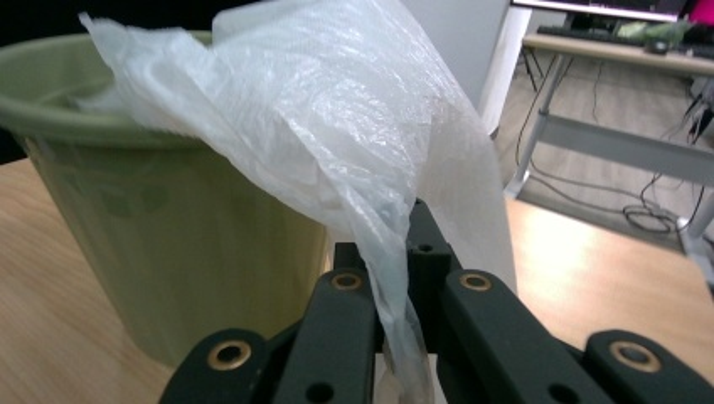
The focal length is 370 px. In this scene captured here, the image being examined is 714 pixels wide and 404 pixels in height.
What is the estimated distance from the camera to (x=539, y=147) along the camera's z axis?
235.2 cm

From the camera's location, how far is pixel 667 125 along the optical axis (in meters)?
2.893

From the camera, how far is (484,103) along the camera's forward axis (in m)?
1.812

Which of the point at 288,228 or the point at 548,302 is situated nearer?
the point at 288,228

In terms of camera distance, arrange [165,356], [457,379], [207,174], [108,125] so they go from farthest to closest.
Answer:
[165,356] > [207,174] > [108,125] > [457,379]

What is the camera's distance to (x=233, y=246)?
0.649 feet

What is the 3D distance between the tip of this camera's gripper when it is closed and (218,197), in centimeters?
9.8

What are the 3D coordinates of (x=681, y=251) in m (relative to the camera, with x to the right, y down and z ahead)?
(1.349, 0.209, 1.509)

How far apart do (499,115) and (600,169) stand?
0.663 m

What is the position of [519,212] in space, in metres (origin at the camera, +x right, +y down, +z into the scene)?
(0.219, 0.015, 0.489)

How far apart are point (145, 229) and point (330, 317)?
152 mm

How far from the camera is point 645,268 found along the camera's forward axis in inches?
16.09

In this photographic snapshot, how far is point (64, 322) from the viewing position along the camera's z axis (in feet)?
0.944

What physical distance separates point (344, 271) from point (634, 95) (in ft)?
15.457

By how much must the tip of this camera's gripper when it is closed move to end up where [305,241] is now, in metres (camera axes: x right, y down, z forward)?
(-0.041, 0.019, 0.123)

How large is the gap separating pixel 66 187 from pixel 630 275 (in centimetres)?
49.6

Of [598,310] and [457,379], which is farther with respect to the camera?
[598,310]

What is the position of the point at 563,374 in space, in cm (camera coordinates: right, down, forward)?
(2.7, 2.3, 4.8)

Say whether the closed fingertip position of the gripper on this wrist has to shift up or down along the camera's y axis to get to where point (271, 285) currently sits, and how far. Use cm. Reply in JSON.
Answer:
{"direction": "down", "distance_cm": 4.7}

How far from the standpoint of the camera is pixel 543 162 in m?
2.161

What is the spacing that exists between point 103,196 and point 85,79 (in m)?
0.147

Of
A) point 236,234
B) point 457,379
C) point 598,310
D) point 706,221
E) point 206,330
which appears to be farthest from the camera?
point 706,221

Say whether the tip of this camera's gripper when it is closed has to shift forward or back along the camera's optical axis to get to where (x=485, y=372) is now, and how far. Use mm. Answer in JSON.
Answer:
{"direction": "back", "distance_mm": 59}

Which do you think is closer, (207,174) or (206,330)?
(207,174)

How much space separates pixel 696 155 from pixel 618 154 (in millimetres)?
253

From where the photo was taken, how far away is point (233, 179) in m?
0.173

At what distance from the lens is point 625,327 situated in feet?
1.091
